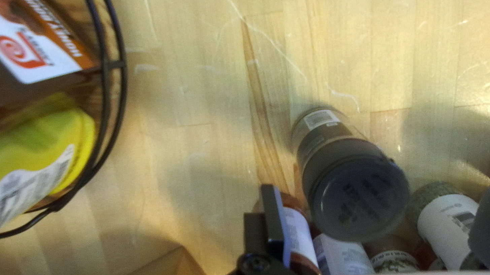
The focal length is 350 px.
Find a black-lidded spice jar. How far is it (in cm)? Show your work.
Pixel: (354, 181)
Opposite edges: (310, 211), (374, 144)
Apparent size = √((374 − 310)² + (211 − 144)²) = 93 px
True size ≈ 4.1 cm
Depth = focal length × true size ÷ apparent size = 350 × 4.1 ÷ 93 = 15.4 cm
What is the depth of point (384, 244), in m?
0.28
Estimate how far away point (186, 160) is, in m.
0.28
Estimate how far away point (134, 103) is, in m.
0.26
